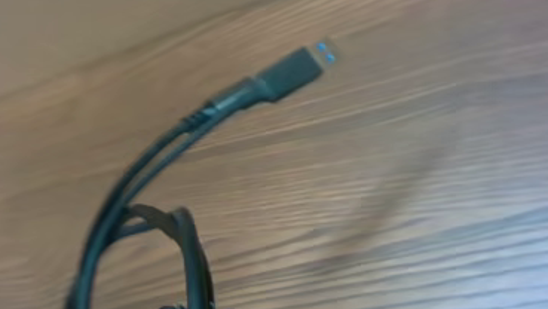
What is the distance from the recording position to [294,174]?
1.398 ft

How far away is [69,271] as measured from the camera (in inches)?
19.93

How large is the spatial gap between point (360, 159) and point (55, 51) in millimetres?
424

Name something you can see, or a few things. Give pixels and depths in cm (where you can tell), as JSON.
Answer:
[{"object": "small plug", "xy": [305, 60]}, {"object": "tabletop", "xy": [516, 174], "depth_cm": 35.1}]

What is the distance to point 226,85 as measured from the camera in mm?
499

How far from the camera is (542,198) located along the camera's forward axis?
13.33 inches

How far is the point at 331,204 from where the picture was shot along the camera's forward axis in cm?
40.1

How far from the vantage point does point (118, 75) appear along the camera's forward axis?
588 millimetres

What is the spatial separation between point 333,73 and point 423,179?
0.423 ft

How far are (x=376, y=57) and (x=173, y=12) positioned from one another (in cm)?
24.0

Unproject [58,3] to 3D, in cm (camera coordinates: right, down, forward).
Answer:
(-24.3, -17.1, 52.0)

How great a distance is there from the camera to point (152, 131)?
1.719ft

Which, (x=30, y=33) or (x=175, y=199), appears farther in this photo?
(x=30, y=33)

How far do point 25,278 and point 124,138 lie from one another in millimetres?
201

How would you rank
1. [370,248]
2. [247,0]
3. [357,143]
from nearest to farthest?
[370,248]
[357,143]
[247,0]

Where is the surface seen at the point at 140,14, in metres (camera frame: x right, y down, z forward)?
(-0.153, -0.161, 0.538)

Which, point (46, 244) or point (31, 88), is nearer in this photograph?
point (46, 244)

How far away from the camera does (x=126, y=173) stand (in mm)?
519
